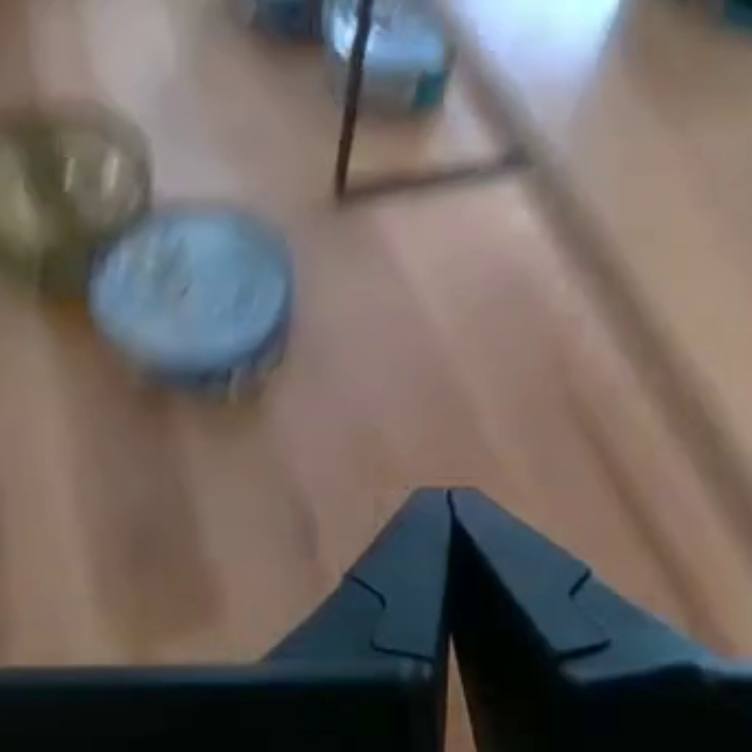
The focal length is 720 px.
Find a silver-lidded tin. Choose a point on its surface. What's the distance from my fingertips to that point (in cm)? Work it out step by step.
Where the fingertips would meet: at (458, 517), depth: about 10.9 cm
Silver-lidded tin: at (191, 294), depth: about 30.1 cm
Ahead = object depth - fingertip depth = 30.1 - 10.9 = 19.2 cm
Right of the fingertips: about -9.4 cm
Down from the fingertips: about -6.2 cm
Total distance = sqrt(ahead^2 + right^2 + down^2) = sqrt(19.2^2 + (-9.4)^2 + (-6.2)^2) = 22.3 cm
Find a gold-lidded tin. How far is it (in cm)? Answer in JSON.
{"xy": [51, 160], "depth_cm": 31.9}
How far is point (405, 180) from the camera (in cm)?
40.0
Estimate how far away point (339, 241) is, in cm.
36.9
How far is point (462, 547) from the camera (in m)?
0.087
